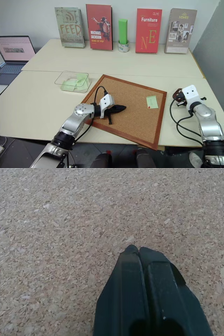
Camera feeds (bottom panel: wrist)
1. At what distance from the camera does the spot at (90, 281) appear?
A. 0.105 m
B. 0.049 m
A.
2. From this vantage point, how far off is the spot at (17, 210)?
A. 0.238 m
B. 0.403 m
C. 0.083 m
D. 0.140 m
D.
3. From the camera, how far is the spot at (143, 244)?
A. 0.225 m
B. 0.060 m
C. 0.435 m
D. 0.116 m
D.
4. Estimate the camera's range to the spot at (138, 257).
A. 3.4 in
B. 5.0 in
A.
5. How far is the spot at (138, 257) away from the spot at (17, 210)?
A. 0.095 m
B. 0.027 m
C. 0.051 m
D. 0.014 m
A.
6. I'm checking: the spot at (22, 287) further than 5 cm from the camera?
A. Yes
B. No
A.
